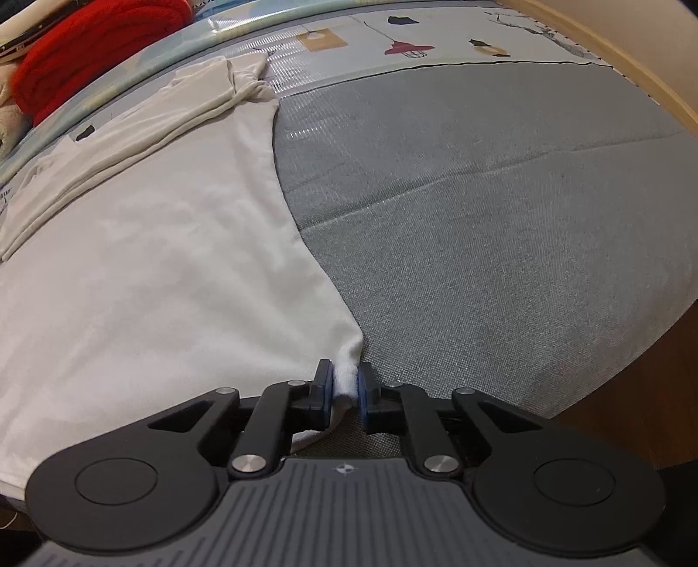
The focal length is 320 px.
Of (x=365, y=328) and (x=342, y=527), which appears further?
(x=365, y=328)

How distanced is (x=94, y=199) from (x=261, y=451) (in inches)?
14.71

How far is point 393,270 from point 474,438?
14.2cm

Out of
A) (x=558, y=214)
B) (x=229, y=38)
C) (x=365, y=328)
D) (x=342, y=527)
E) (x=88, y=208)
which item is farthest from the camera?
(x=229, y=38)

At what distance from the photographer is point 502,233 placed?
207mm

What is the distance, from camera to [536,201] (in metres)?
0.218

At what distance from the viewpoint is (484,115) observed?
27.3cm

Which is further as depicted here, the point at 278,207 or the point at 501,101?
the point at 501,101

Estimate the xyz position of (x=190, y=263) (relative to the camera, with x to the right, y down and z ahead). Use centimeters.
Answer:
(-11.1, -2.2, 21.5)

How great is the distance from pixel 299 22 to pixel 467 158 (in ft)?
1.729

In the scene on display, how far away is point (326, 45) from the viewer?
39.3cm

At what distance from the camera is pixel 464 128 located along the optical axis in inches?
10.41

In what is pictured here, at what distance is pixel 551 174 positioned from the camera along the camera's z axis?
23.1 centimetres

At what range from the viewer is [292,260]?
20.2 centimetres

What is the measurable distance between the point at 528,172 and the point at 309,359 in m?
0.234

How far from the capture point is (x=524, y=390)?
0.520 feet

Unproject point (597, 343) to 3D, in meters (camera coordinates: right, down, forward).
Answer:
(0.163, 0.033, 0.163)

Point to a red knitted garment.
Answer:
(96, 39)
